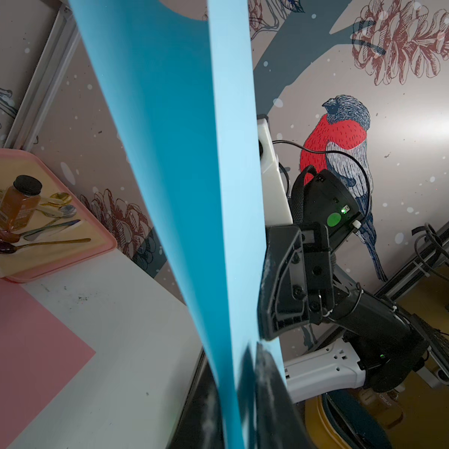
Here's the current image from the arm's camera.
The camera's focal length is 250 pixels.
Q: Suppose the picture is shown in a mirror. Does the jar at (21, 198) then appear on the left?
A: No
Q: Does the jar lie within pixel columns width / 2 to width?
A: No
